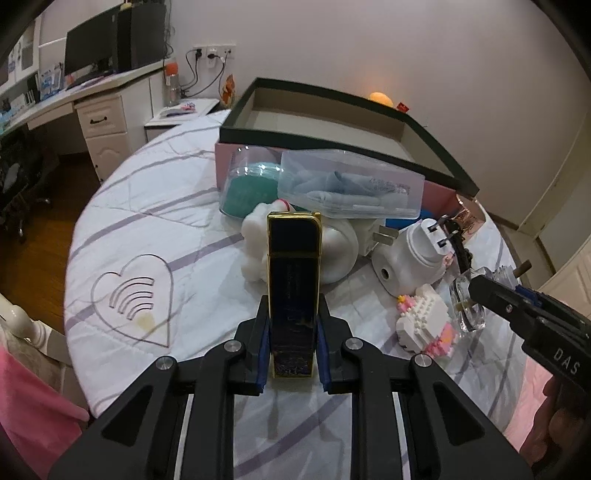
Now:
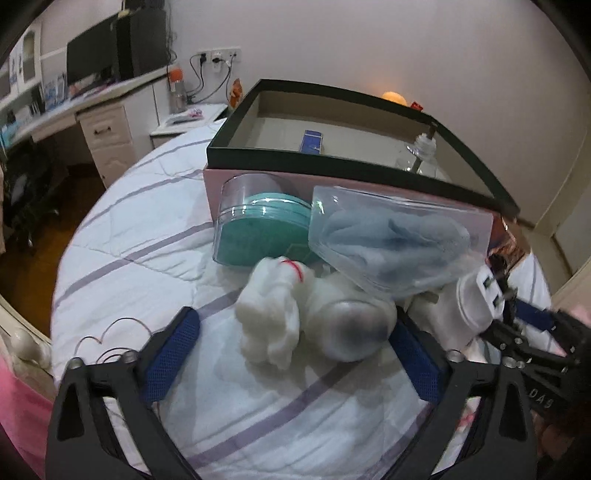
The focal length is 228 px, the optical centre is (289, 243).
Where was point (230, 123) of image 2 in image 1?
[234, 111]
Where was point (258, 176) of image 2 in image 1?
[259, 149]
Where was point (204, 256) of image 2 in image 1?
[211, 211]
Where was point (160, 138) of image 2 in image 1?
[154, 129]
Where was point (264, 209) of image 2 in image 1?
[262, 170]
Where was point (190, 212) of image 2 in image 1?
[197, 180]
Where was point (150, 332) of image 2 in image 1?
[166, 263]
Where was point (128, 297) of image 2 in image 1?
[147, 239]
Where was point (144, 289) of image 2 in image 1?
[161, 234]
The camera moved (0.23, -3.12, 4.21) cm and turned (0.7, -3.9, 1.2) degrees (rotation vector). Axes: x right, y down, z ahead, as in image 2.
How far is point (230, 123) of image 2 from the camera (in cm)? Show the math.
Match in image 1: (234, 111)
Lens distortion: too large to triangulate
Depth by eye ≈ 15.4 cm
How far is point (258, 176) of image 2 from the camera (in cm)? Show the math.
Match in image 1: (259, 149)
Lens distortion: too large to triangulate
Depth by eye ≈ 12.2 cm
